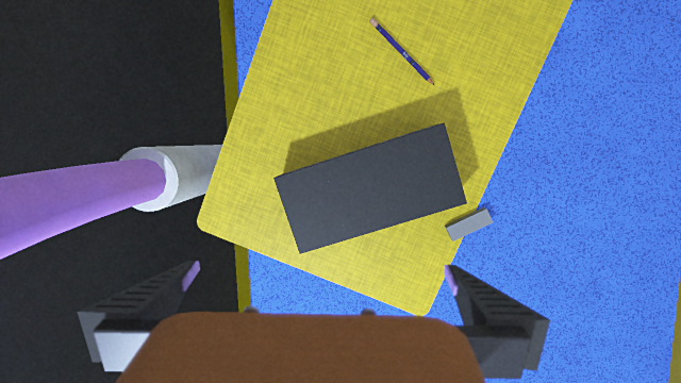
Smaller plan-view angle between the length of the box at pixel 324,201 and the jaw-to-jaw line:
18 deg
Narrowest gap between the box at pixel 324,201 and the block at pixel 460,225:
3.2 centimetres
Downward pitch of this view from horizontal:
82 deg
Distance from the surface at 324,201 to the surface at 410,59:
21.9 centimetres
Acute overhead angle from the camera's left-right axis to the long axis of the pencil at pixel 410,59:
45 deg
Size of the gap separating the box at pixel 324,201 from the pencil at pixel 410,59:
5.1 centimetres
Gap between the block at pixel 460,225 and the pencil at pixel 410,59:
18.0 centimetres
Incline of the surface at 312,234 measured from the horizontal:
0 deg
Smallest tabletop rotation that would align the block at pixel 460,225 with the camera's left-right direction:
27 deg
